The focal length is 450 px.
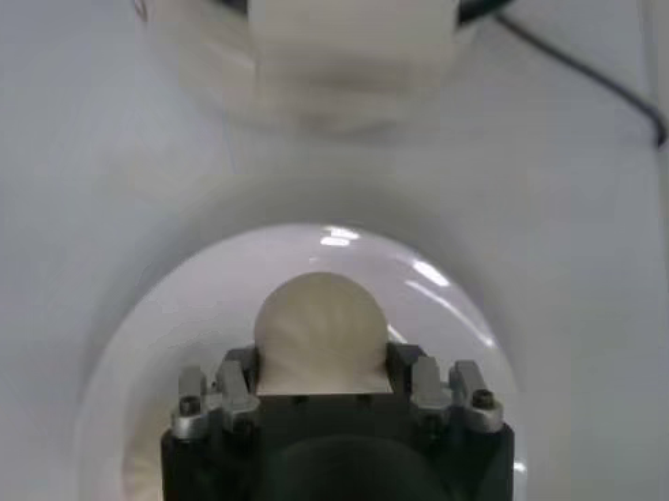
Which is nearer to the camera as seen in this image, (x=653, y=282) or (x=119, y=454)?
(x=119, y=454)

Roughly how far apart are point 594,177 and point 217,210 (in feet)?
1.092

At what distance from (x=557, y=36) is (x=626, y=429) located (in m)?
0.355

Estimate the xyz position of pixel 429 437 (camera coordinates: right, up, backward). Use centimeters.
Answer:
(3.1, -6.2, -14.9)

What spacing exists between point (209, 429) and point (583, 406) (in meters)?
0.347

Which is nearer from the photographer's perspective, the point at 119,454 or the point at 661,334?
the point at 119,454

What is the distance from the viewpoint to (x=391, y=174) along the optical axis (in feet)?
1.240

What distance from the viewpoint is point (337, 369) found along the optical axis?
0.210m

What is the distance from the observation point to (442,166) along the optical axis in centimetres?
38.8

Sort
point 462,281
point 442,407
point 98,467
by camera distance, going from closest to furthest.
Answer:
point 442,407
point 98,467
point 462,281

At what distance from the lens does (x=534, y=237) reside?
39.3 cm

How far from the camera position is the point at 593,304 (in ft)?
1.292

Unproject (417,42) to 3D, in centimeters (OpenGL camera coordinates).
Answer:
(3.2, 8.1, -17.9)

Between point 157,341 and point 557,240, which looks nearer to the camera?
point 157,341

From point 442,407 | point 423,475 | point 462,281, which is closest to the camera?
point 423,475

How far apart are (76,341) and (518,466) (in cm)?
33.8

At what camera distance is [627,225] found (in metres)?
0.411

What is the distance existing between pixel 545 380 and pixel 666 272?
0.503ft

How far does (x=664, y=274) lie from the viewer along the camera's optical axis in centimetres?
41.0

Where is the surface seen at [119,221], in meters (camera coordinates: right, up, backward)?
(-0.162, 0.022, -0.330)

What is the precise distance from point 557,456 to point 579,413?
0.040 m

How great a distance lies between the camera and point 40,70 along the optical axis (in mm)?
336

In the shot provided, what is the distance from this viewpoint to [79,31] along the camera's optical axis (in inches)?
13.65
